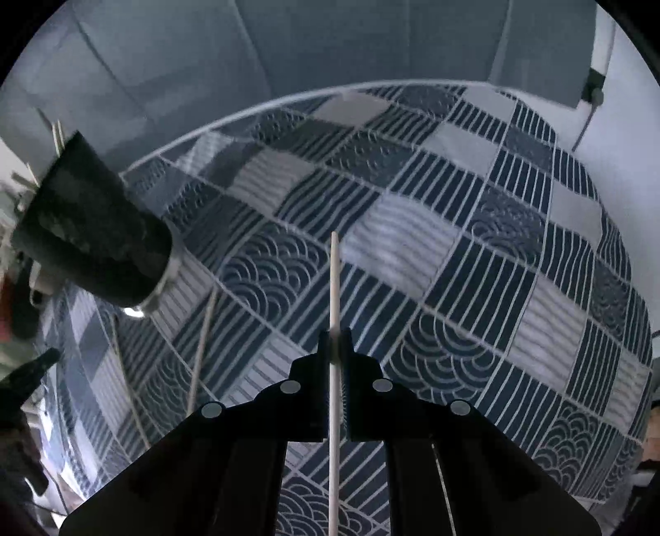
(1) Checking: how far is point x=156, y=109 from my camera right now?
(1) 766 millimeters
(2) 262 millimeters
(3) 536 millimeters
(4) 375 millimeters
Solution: (2) 262 millimeters
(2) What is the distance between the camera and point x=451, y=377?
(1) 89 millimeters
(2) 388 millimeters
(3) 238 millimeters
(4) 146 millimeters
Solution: (4) 146 millimeters
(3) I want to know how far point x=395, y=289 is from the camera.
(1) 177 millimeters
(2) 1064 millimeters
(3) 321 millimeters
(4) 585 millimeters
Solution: (1) 177 millimeters
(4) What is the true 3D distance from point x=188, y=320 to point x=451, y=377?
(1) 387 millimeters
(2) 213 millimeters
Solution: (2) 213 millimeters
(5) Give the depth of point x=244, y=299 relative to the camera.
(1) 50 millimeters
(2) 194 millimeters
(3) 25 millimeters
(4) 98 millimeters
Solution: (2) 194 millimeters
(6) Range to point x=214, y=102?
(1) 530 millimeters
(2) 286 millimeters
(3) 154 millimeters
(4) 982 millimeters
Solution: (2) 286 millimeters
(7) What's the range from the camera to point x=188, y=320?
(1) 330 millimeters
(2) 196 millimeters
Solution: (2) 196 millimeters
